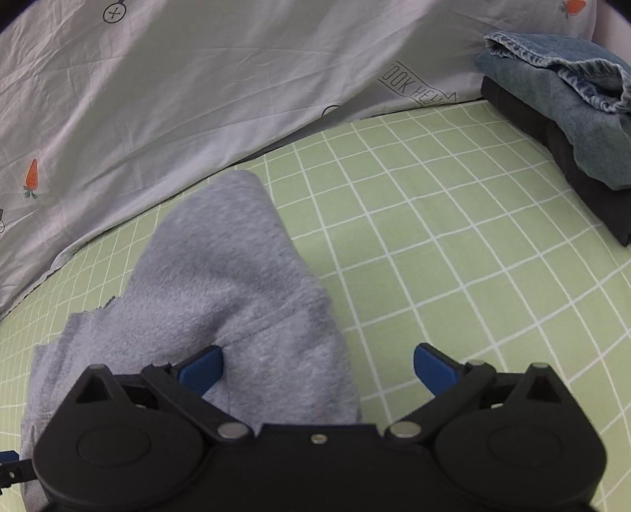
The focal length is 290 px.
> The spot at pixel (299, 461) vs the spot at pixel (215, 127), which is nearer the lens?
the spot at pixel (299, 461)
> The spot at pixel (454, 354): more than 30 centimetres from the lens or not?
no
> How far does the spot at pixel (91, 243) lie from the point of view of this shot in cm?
roughly 34.9 centimetres
